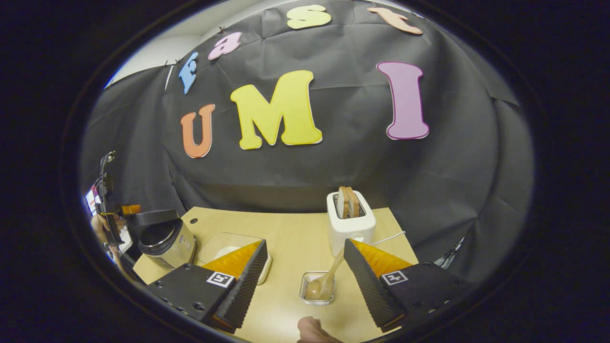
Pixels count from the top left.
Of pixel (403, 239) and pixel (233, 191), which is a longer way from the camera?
Pixel (233, 191).

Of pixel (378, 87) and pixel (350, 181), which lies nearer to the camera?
Pixel (378, 87).

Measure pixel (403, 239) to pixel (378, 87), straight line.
~0.59 metres.

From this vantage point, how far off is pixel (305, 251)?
~0.49 metres.

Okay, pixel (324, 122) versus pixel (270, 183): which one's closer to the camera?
Pixel (324, 122).

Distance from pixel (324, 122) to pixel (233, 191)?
~0.52 metres.

